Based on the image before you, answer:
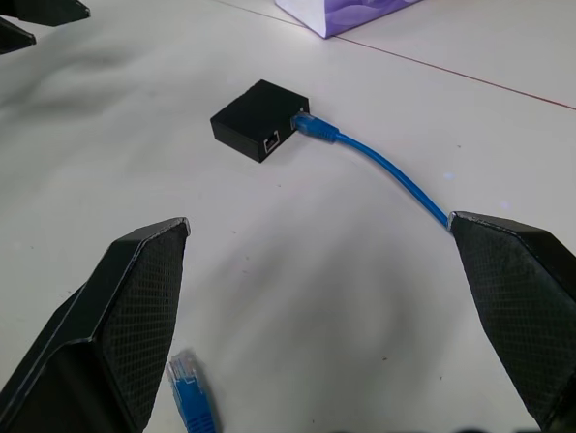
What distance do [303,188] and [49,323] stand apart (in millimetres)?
179

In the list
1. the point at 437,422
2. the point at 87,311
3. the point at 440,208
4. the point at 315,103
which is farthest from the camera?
the point at 315,103

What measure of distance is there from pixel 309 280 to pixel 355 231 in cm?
3.8

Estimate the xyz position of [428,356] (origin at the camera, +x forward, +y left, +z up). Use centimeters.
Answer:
(16.1, -5.9, -5.9)

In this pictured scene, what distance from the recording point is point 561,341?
6.3cm

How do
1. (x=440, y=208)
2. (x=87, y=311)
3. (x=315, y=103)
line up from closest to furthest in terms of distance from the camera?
(x=87, y=311) → (x=440, y=208) → (x=315, y=103)

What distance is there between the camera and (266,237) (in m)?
0.211

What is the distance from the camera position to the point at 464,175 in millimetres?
220

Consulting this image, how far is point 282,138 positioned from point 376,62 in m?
0.113

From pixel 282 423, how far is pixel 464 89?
24.6 centimetres

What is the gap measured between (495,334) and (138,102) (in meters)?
0.295

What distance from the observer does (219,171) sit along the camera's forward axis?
9.70 inches

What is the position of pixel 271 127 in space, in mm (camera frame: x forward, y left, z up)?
(243, 10, 57)

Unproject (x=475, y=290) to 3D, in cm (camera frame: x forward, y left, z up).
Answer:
(9.2, -4.5, -1.8)

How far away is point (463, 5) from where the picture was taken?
342 mm

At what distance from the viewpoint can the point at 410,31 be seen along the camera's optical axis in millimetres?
325

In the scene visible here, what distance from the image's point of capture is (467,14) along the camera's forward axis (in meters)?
0.333

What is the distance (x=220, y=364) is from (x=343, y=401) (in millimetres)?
56

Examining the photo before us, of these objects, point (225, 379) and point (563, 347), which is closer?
point (563, 347)

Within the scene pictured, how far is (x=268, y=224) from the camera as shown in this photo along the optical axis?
0.217 m

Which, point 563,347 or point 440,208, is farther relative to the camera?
point 440,208

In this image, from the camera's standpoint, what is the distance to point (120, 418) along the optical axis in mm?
66
